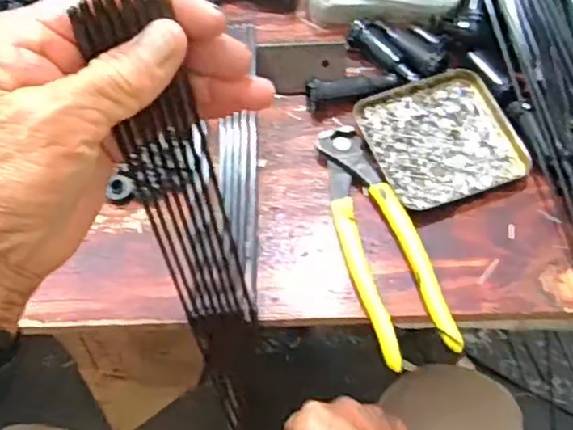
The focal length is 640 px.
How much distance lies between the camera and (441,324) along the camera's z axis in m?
0.387

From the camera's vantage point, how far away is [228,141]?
442mm

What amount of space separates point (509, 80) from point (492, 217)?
0.098 m

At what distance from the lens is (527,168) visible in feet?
1.429

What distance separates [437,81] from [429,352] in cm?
65.9

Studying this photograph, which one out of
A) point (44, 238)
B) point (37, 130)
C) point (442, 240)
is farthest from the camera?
point (442, 240)

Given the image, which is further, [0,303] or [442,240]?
[442,240]

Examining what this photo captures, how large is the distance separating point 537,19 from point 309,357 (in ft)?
2.472

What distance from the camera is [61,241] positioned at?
9.84 inches

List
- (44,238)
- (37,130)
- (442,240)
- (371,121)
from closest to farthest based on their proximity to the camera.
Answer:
(37,130) → (44,238) → (442,240) → (371,121)

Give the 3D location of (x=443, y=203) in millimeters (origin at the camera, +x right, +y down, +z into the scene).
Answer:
(105, -8, 429)

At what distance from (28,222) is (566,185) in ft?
1.099

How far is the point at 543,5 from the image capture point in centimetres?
44.6

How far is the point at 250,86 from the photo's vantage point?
268 millimetres

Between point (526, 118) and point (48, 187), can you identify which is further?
point (526, 118)

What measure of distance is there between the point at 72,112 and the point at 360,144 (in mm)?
262

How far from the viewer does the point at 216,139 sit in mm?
446

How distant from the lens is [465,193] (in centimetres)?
43.2

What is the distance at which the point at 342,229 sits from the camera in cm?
41.5

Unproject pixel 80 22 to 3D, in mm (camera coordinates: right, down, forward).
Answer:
(-75, -70, 234)

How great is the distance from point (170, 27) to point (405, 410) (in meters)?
0.432

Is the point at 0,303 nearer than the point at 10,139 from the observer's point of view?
No

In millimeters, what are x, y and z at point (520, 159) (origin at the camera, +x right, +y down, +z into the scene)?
(160, -38, 440)
